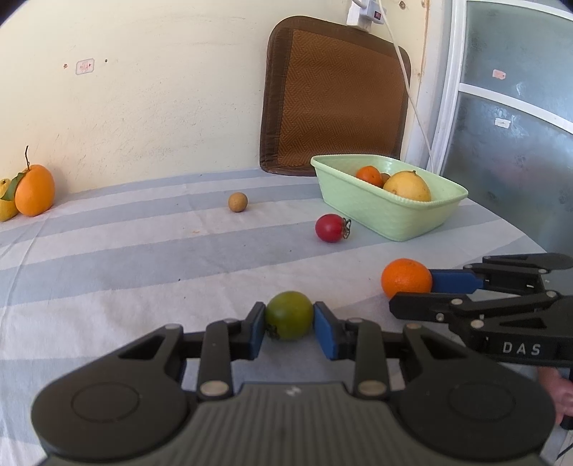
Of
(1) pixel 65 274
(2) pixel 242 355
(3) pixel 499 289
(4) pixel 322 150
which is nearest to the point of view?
(2) pixel 242 355

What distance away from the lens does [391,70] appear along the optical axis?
0.492 meters

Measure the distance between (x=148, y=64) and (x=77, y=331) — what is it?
0.409m

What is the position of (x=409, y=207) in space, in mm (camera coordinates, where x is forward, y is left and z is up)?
(231, -109, 37)

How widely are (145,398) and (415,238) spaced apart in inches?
11.79

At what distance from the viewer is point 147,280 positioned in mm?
188

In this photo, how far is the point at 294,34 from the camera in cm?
36.2

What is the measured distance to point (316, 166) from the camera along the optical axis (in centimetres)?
31.1

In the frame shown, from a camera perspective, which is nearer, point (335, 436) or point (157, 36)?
point (335, 436)

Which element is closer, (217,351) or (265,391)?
(265,391)

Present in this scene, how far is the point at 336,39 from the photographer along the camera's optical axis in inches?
15.59

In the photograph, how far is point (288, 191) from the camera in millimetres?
378

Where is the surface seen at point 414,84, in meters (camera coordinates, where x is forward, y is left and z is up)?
(0.565, -0.325, 0.432)

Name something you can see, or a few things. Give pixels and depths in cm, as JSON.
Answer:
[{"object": "green fruit", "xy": [288, 315], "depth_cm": 14.1}, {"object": "striped table", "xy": [107, 272], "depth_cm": 18.8}]

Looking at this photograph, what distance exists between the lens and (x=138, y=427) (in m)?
0.040

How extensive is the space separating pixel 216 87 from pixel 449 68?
56.1 cm

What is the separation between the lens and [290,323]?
0.461ft

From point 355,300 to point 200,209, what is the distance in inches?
8.12
